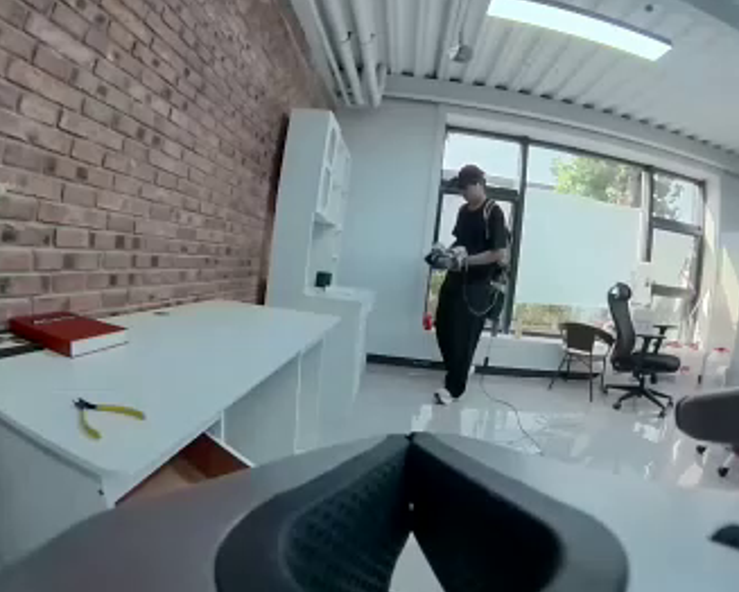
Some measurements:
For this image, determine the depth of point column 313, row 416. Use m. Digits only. 1.49
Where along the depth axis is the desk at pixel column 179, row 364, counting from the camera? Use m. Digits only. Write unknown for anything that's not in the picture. 0.67
